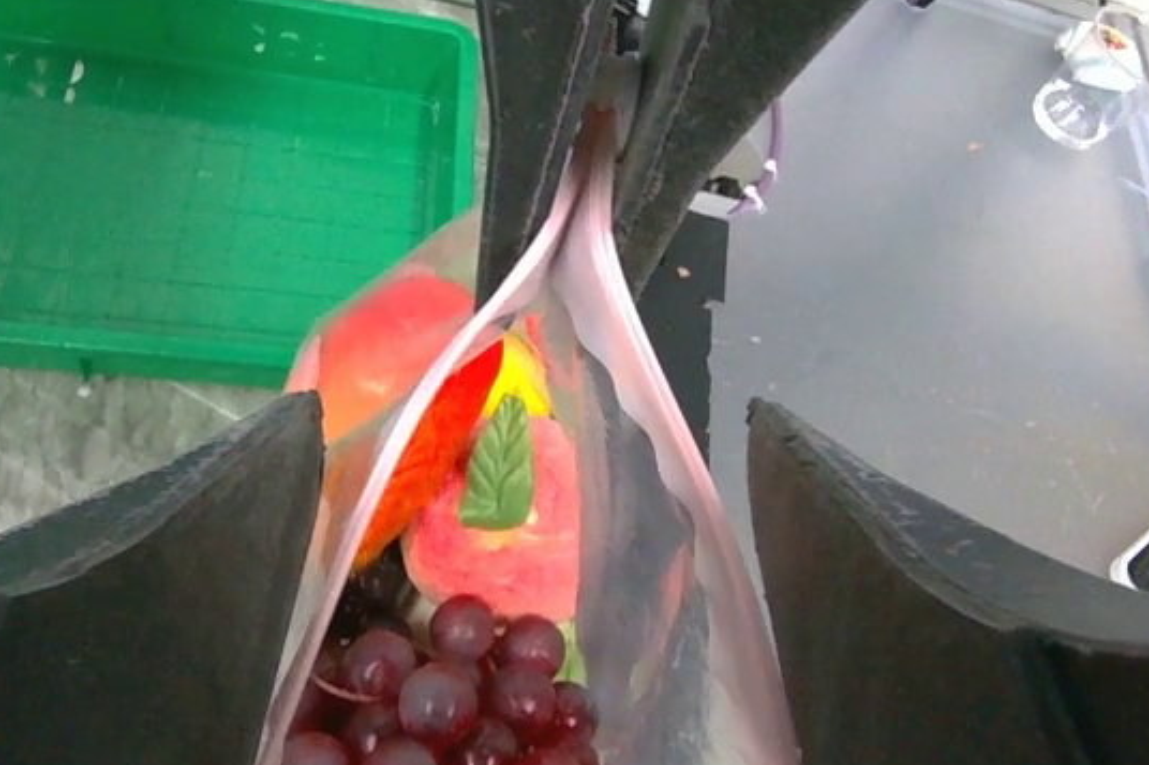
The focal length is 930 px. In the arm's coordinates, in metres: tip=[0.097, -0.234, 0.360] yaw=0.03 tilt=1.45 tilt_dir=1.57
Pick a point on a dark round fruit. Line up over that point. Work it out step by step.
Dark round fruit: pixel (530, 648)
Where the gripper would land: (532, 414)
Gap right in the image ~ 0.027 m
Gap up in the image ~ -0.009 m
Image right, in the arm's axes = (cos(yaw), sin(yaw)) = (cos(0.03), sin(0.03)) = (1.000, 0.030)
Image up, in the arm's axes = (-sin(yaw), cos(yaw)) = (-0.030, 1.000)
Move = gap right * image right + gap up * image up = 0.027 * (1.000, 0.030) + (-0.009) * (-0.030, 1.000) = (0.027, -0.008) m
Goal = tip + move = (0.097, -0.234) + (0.027, -0.008) = (0.124, -0.242) m
Length of the move = sqrt(0.027**2 + (-0.008)**2) = 0.028 m
Lined up before the move (within 0.02 m)? 0.028 >= 0.02, so no
